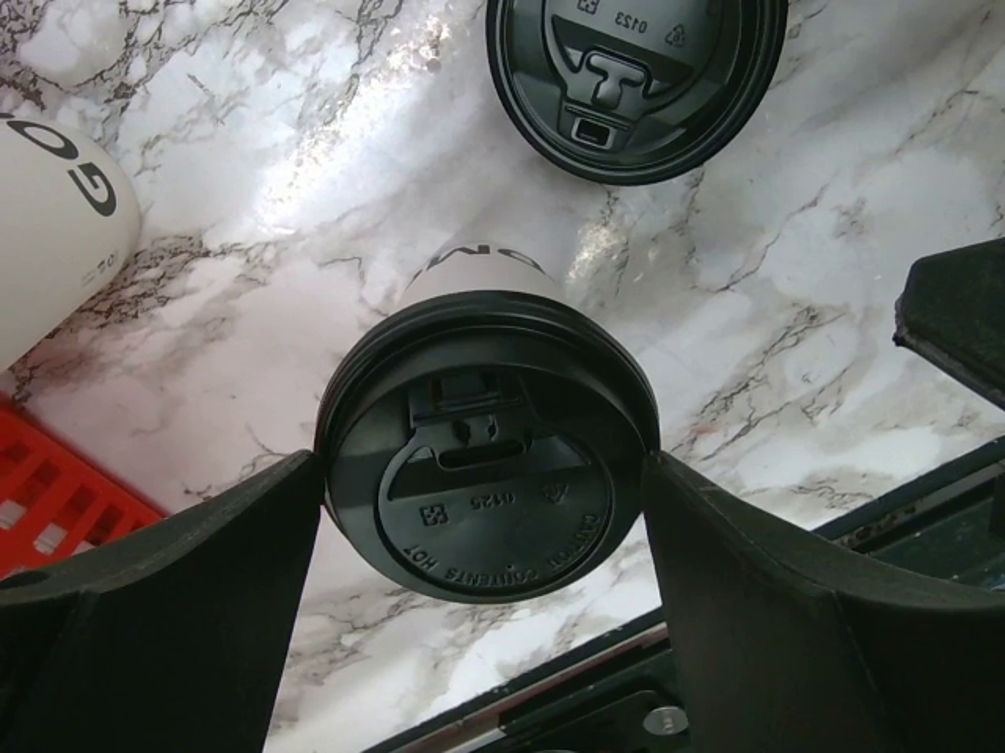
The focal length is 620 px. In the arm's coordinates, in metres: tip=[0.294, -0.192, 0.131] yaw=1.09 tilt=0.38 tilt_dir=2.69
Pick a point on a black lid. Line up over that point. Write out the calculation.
Black lid: pixel (625, 90)
Spot straight below the gripper: (480, 461)
Gap right in the picture: about 0.046 m
Gap up in the picture: about 0.077 m
Picture right, in the arm's axes = (cos(yaw), sin(yaw)) = (cos(1.09), sin(1.09)) = (0.462, 0.887)
Picture up, in the arm's axes = (-sin(yaw), cos(yaw)) = (-0.887, 0.462)
Move = gap right * picture right + gap up * picture up = 0.046 * (0.462, 0.887) + 0.077 * (-0.887, 0.462) = (-0.047, 0.076) m
Goal = tip + move = (0.294, -0.192) + (-0.047, 0.076) = (0.247, -0.116) m
Length of the move = sqrt((-0.047)^2 + 0.076^2) = 0.089 m
Lined up before the move (within 0.02 m)? 0.089 >= 0.02, so no
